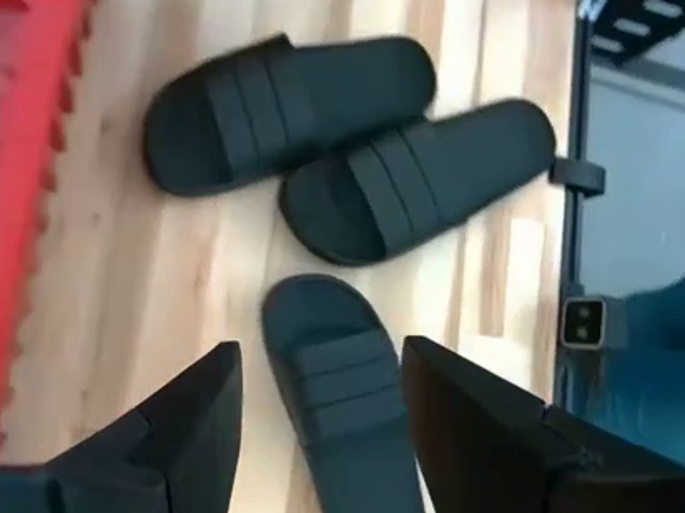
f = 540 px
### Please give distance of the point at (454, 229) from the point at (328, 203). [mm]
131 millimetres

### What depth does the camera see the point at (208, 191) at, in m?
0.41 metres

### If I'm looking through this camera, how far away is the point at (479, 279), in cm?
50 centimetres

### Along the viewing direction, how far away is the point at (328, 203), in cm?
43 centimetres

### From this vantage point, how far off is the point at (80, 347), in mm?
380 millimetres

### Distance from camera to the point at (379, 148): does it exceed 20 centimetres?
Yes

